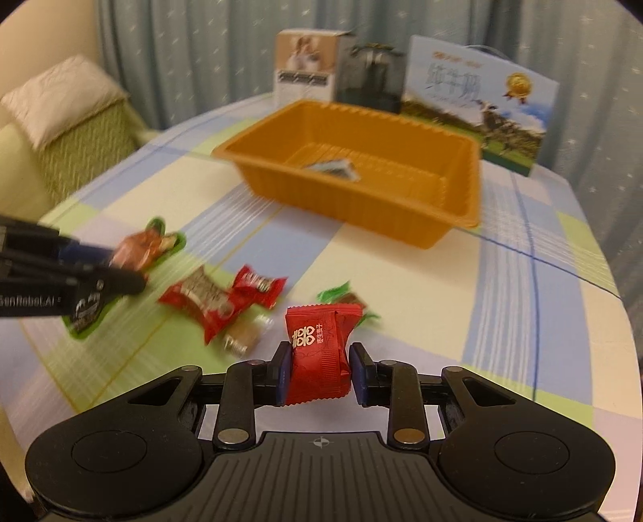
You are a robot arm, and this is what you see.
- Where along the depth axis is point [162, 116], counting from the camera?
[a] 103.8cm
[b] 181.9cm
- a
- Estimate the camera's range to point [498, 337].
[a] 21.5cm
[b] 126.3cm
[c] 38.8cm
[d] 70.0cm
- a
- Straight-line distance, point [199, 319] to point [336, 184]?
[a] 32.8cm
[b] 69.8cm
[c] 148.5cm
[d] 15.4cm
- d
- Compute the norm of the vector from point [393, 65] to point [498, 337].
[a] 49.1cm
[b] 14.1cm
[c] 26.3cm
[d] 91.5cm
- a
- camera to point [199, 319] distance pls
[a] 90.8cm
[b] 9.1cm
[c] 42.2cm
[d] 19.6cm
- d
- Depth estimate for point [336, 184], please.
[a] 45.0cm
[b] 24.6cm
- b
